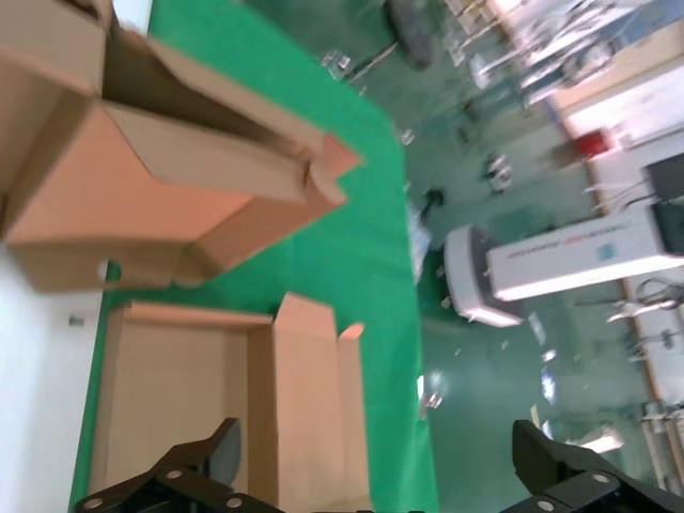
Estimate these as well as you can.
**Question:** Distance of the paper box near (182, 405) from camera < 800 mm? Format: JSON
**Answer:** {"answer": true}

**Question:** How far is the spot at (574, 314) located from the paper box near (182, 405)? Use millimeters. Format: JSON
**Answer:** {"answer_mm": 4996}

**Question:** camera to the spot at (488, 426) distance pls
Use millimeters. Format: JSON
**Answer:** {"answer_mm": 2516}

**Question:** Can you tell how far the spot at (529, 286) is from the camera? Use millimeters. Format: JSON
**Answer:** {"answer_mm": 2334}

